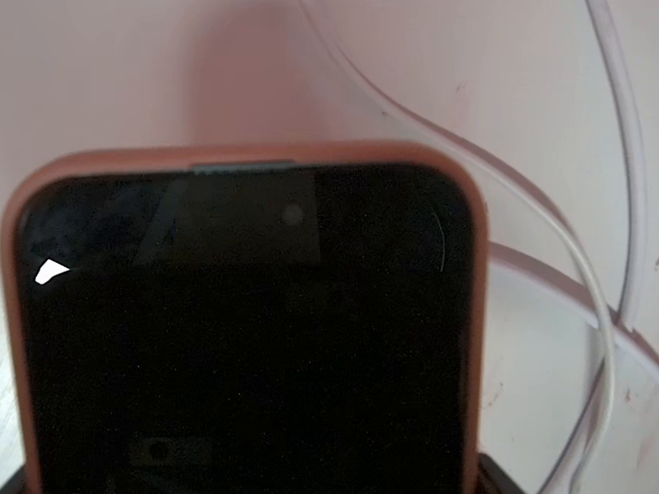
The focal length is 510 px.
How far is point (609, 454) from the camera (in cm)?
15.6
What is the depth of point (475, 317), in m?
0.079
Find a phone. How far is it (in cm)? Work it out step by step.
Location: (243, 294)
Endpoints: (17, 395), (478, 395)
Size in the image = 478 - 17 = 461 px
Actual size ~ 7.2 cm
Distance from the camera = focal length * actual size / size in the image = 510 * 7.2 / 461 = 8.0 cm
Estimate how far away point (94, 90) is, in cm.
13.5
